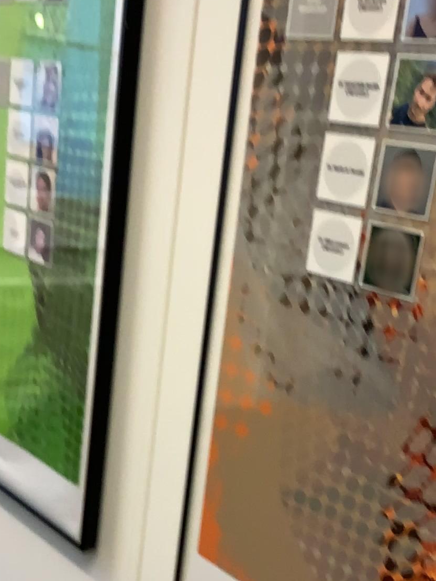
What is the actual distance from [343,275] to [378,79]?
22 centimetres

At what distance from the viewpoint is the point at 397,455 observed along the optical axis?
3.09 feet

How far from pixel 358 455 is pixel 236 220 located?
35 centimetres

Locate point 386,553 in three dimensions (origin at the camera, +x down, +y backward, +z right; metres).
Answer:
(0.31, -0.95, 0.20)

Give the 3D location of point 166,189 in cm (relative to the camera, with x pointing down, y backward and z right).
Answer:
(-15, -125, -7)

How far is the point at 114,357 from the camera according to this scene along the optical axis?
1.37 metres

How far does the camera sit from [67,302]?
142 centimetres

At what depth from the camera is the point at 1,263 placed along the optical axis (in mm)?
1576

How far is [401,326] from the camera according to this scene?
3.04ft

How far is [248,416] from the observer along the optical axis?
1117 millimetres

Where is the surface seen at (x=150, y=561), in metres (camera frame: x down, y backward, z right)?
(0.43, -1.32, -0.11)

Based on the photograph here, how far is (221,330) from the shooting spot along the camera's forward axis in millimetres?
1146

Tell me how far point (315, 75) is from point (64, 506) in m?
0.88

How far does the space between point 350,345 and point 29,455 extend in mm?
795

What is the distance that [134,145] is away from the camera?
4.27 feet

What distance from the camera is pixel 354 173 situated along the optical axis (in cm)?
97
